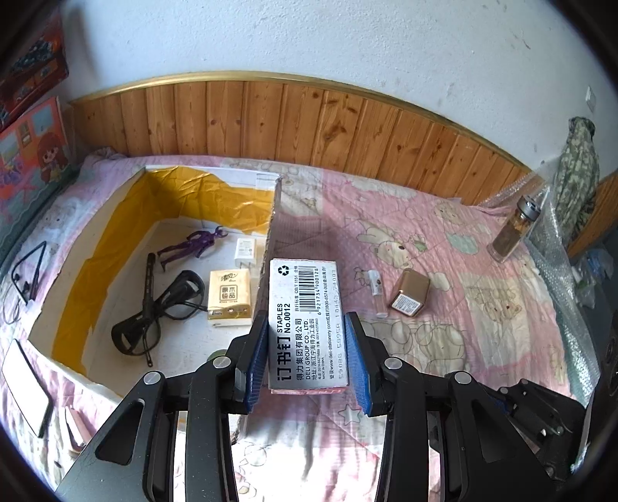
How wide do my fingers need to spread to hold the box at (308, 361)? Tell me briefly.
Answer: The real-world width of the box at (308, 361) is close to 3.5 centimetres.
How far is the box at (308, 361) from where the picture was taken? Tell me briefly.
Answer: Relative to the camera, the box at (308, 361) sits at a depth of 10.2 centimetres.
